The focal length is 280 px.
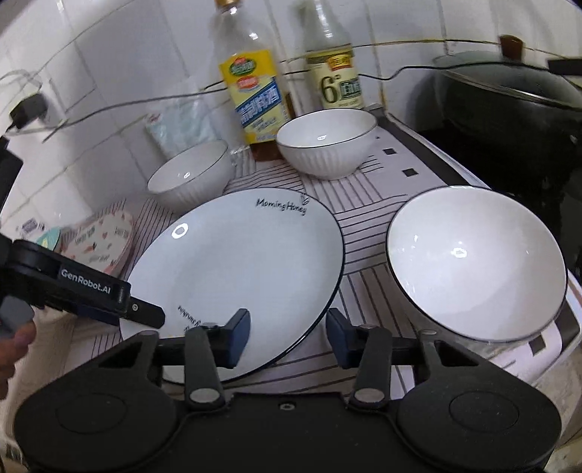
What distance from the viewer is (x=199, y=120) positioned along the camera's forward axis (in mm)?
354

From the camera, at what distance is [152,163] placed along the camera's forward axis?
42.5 cm

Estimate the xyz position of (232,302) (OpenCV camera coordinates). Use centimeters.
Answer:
(-4.6, 5.2, 21.2)

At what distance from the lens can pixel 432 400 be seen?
0.049 metres

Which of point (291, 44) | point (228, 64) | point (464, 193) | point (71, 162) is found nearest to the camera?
point (464, 193)

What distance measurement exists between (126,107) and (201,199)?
9.24 inches

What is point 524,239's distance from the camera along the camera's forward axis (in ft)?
0.424

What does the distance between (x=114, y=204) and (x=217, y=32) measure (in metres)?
0.355

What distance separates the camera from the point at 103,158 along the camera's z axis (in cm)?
39.4

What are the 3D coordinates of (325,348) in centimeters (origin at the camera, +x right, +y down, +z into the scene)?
(2.3, 7.2, 16.8)

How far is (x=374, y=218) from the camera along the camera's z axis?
0.805ft

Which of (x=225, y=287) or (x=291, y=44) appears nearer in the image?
(x=225, y=287)

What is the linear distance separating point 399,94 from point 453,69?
0.520ft

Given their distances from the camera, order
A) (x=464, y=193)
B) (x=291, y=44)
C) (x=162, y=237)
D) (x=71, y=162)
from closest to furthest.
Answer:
(x=464, y=193)
(x=162, y=237)
(x=291, y=44)
(x=71, y=162)

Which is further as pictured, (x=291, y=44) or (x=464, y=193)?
(x=291, y=44)

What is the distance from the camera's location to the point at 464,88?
0.237m

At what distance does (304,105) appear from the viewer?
0.408m

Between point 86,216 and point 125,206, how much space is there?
0.434ft

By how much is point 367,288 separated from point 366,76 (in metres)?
0.360

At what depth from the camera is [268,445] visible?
41 mm

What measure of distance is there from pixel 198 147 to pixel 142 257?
18.3 cm

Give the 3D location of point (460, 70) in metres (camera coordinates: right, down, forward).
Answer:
(0.206, -0.205, 0.247)

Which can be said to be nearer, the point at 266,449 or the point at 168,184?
the point at 266,449
